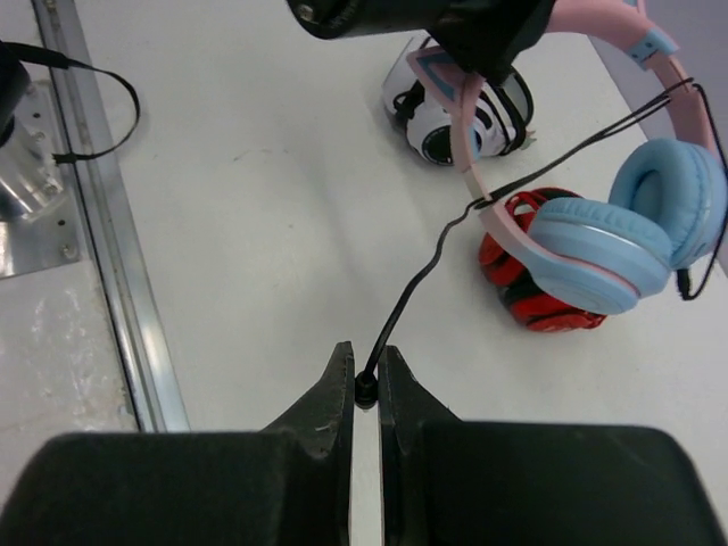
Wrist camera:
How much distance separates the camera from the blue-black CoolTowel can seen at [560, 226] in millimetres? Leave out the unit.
No blue-black CoolTowel can in this image.
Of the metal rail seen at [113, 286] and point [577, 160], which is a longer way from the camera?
point [577, 160]
